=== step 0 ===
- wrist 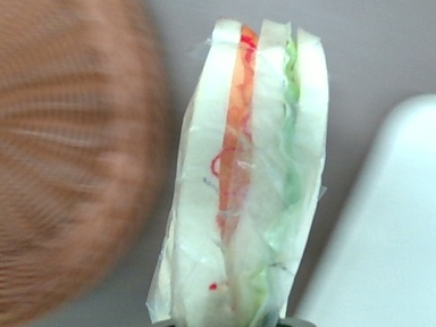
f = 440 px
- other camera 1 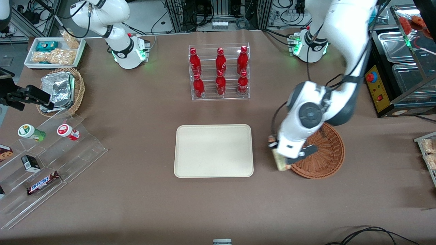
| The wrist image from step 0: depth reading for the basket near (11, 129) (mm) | 307 |
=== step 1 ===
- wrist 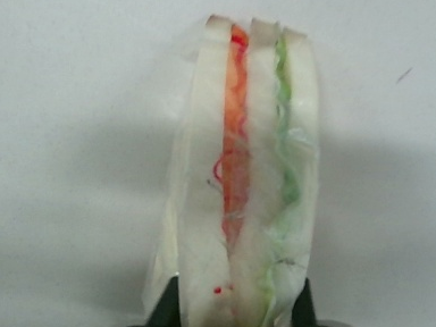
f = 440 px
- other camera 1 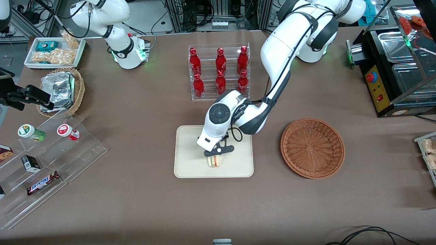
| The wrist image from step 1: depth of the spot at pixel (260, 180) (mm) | 138 |
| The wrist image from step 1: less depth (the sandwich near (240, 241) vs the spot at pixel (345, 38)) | sandwich near (240, 241) |
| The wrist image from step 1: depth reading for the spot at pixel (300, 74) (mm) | 149 |
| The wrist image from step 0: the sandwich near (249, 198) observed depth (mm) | 114 |
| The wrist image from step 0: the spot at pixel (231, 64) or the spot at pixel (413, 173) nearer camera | spot at pixel (231, 64) |
